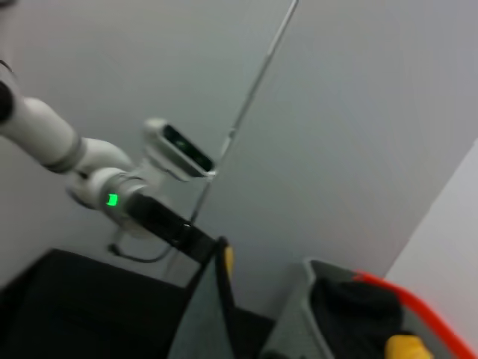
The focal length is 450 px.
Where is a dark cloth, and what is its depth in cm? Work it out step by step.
Location: (357, 314)
Edge pixels: (314, 317), (401, 325)
Apparent size = sqrt((401 - 314)**2 + (325 - 317)**2) = 87 px
Actual size ~ 12.7 cm
Depth = focal length * actual size / apparent size = 450 * 12.7 / 87 = 65.7 cm
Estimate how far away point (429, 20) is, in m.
0.70
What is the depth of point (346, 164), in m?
0.78
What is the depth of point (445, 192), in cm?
81.2
